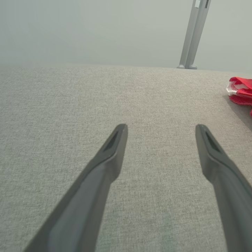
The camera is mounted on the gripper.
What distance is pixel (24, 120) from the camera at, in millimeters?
231 mm, roughly.
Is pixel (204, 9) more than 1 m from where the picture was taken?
No
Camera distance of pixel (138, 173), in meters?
Maybe 0.176 m.
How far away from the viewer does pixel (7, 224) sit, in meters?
Looks like 0.147 m.
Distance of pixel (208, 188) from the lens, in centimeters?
Around 16.3 cm.
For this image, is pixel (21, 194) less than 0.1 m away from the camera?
No
